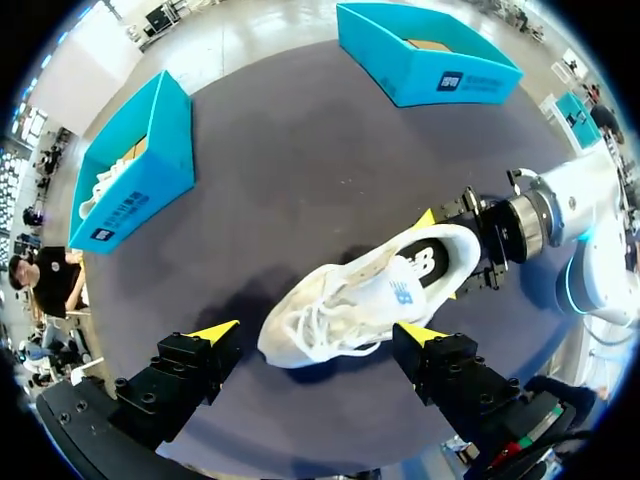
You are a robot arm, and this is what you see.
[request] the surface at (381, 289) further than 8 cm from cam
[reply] yes
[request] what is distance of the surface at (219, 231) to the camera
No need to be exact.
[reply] 32 cm
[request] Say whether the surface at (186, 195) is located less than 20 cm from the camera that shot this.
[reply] no
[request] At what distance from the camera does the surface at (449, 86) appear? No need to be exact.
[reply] 26 cm
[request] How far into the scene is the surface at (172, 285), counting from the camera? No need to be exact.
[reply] 32 cm
